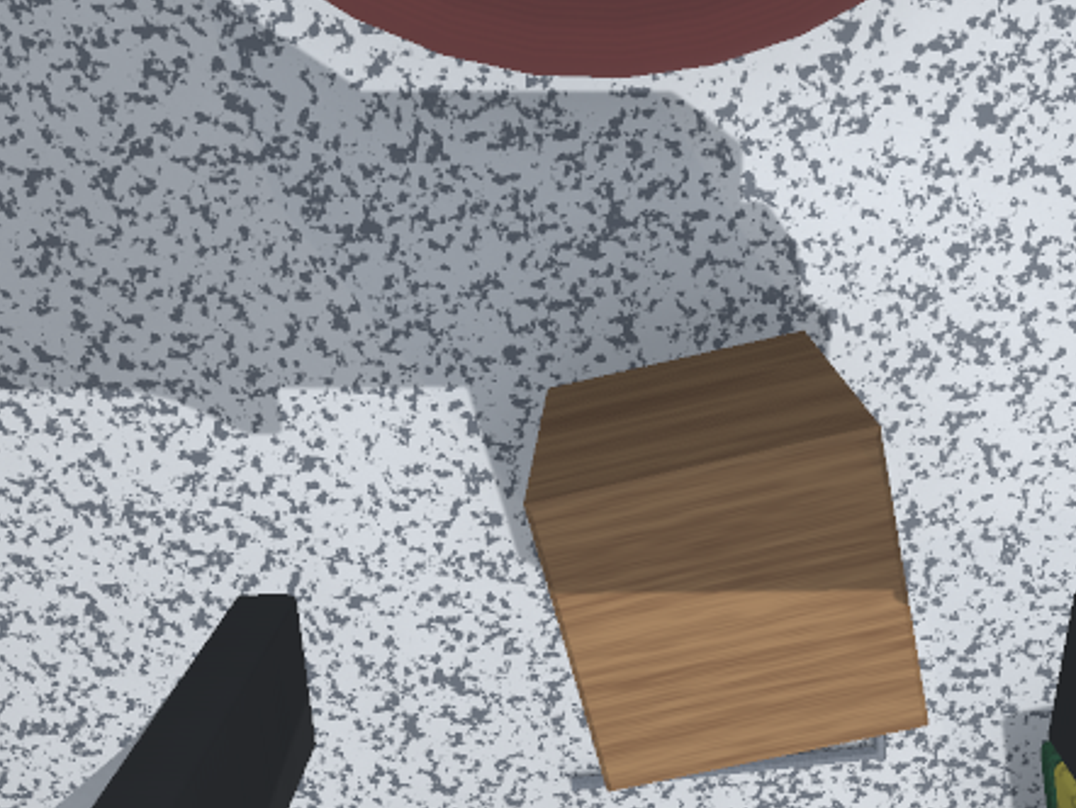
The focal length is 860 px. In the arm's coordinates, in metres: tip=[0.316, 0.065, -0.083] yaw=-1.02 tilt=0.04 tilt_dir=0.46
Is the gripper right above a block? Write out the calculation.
Block: pixel (724, 560)
Where the gripper would land: (677, 600)
Gap right in the picture ≈ 0.008 m
Gap up in the picture ≈ 0.007 m
Picture right, in the arm's axes = (cos(yaw), sin(yaw)) = (cos(-1.02), sin(-1.02)) = (0.523, -0.852)
Picture up, in the arm's axes = (-sin(yaw), cos(yaw)) = (0.852, 0.523)
Move = gap right × picture right + gap up × picture up = 0.008 × (0.523, -0.852) + 0.007 × (0.852, 0.523) = (0.010, -0.003) m
Goal = tip + move = (0.316, 0.065) + (0.010, -0.003) = (0.326, 0.062) m
Distance to move = √(0.010² + (-0.003)²) = 0.010 m
Lined up (within 0.02 m)? 0.010 < 0.02, so yes
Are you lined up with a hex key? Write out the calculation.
Hex key: pixel (787, 762)
Where the gripper would land: (677, 600)
Gap right in the picture ≈ 0.033 m
Gap up in the picture ≈ -0.079 m
Picture right, in the arm's axes = (cos(yaw), sin(yaw)) = (cos(-1.02), sin(-1.02)) = (0.523, -0.852)
Picture up, in the arm's axes = (-sin(yaw), cos(yaw)) = (0.852, 0.523)
Move = gap right × picture right + gap up × picture up = 0.033 × (0.523, -0.852) + (-0.079) × (0.852, 0.523) = (-0.050, -0.069) m
Goal = tip + move = (0.316, 0.065) + (-0.050, -0.069) = (0.266, -0.004) m
Distance to move = √((-0.050)² + (-0.069)²) = 0.085 m
Lined up (within 0.02 m)? 0.085 ≥ 0.02, so no
